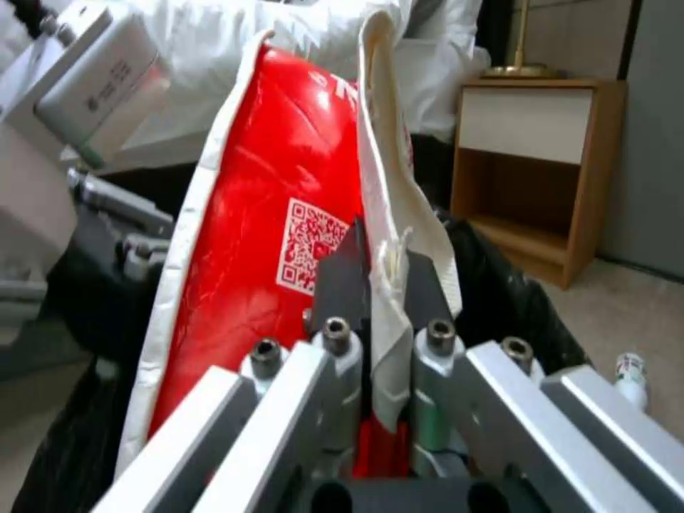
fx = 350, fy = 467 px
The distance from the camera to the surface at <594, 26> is 1029 mm.
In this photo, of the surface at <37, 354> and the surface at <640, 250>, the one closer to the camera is the surface at <37, 354>.
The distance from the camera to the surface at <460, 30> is 1105 mm.
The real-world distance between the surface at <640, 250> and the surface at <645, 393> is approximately 649 mm.
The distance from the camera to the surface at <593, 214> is 1017 mm.
